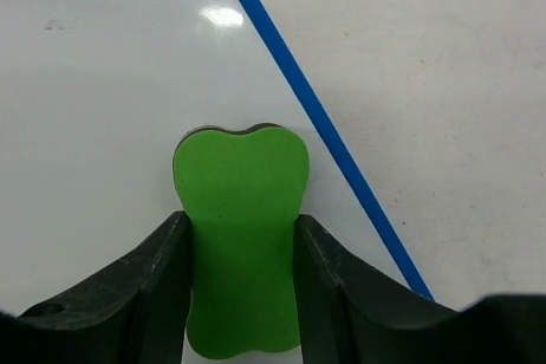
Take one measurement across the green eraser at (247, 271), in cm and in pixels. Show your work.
Real size: about 6.6 cm
Endpoints: (239, 133), (252, 350)
Size in the image = sqrt((252 - 239)^2 + (350 - 133)^2) = 217 px
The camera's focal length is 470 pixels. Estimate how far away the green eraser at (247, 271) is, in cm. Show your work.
Depth = focal length * real size / size in the image = 470 * 6.6 / 217 = 14.3 cm
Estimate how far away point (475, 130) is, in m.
0.221
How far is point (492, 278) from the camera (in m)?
0.199
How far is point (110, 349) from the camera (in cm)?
6.2
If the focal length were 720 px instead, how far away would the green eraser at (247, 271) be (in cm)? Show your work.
Depth = focal length * real size / size in the image = 720 * 6.6 / 217 = 21.9 cm
